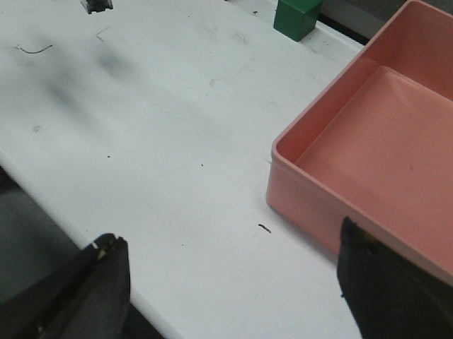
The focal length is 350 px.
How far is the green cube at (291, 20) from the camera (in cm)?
52.5
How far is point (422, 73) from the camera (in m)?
0.485
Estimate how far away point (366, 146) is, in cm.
43.1
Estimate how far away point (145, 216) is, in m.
0.367
